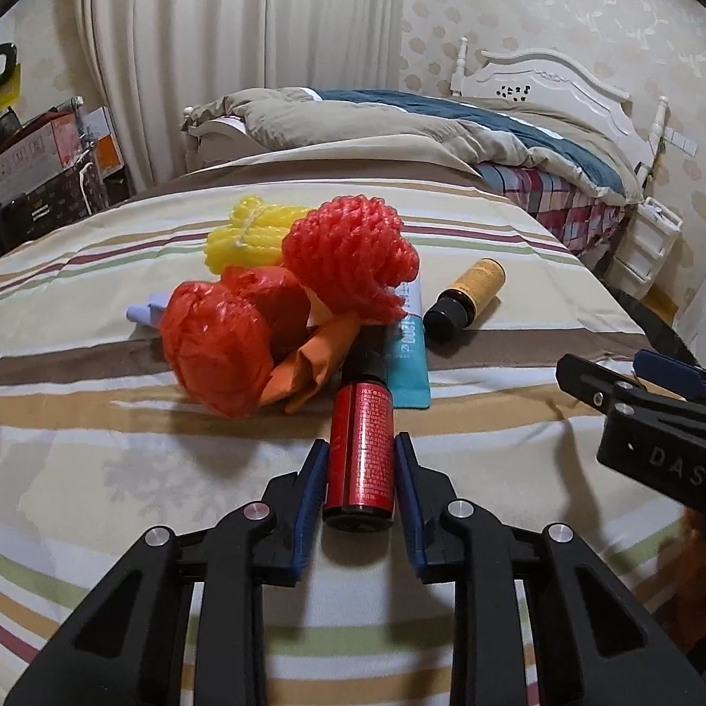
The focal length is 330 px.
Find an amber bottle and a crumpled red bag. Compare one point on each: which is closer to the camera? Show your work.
Amber bottle: at (467, 299), depth: about 16.6 cm
Crumpled red bag: at (217, 353), depth: about 10.4 cm
Comparison: 10.4 < 16.6
Answer: crumpled red bag
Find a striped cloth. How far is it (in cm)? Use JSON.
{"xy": [83, 434], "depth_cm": 12.0}
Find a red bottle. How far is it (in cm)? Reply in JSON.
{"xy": [361, 440], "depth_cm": 11.0}
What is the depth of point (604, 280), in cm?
149.1
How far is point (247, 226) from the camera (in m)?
0.168
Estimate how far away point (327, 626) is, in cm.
8.5
